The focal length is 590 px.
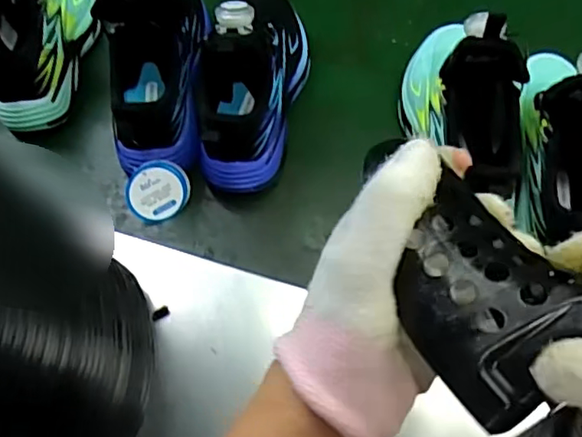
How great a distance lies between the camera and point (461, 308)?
0.214 metres

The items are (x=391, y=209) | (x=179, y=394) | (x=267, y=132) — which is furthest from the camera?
(x=267, y=132)

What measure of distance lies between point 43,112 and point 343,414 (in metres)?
0.442

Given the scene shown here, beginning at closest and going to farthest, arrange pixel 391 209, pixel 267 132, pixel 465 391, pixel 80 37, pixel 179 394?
1. pixel 465 391
2. pixel 391 209
3. pixel 179 394
4. pixel 267 132
5. pixel 80 37

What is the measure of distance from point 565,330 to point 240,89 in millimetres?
399

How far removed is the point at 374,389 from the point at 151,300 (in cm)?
26.7

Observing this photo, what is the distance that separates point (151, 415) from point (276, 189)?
0.218 metres

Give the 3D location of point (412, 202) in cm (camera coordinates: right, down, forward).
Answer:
(4.7, -0.6, 22.7)

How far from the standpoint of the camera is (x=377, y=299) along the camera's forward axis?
220mm

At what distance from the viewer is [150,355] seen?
1.410 feet

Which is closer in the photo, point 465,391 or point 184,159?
point 465,391

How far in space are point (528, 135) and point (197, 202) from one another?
0.927ft

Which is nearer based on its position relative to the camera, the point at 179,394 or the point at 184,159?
the point at 179,394

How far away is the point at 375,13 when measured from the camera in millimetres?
605

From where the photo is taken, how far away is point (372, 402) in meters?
0.227

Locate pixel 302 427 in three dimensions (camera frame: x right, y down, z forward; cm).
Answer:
(0.5, 8.0, 22.4)

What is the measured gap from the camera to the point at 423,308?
221 mm

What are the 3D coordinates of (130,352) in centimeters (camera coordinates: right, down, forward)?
(-10.7, 8.9, 39.2)

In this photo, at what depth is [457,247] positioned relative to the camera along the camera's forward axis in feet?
0.751

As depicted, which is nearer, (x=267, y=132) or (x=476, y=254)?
(x=476, y=254)

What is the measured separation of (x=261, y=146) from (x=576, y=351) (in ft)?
1.118

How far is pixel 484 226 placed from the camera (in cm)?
23.6

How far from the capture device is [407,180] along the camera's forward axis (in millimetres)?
227
